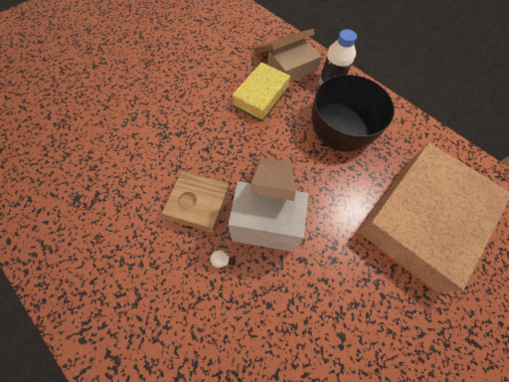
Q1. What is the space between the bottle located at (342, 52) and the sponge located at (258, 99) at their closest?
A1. 7.0 cm.

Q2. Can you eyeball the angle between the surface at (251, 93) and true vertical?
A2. 90 degrees.

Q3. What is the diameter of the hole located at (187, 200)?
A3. 3.0 cm.

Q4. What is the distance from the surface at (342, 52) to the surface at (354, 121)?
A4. 12.9 cm.

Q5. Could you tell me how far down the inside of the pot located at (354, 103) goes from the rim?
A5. 6.2 cm.

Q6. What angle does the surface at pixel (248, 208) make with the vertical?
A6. 90 degrees.

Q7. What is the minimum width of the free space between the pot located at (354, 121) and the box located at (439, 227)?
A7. 6.8 cm.

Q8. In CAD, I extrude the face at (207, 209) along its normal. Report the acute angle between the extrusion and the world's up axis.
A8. 0 degrees.

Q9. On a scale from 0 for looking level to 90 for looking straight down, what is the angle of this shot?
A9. 66 degrees.

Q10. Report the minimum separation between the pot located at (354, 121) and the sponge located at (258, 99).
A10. 7.1 cm.

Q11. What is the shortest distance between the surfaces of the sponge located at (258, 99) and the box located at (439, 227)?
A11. 26.3 cm.

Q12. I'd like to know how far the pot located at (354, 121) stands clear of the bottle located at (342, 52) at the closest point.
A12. 2.3 cm.

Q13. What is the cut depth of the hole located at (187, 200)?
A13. 0.8 cm.

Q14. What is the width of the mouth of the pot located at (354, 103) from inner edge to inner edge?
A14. 13.7 cm.

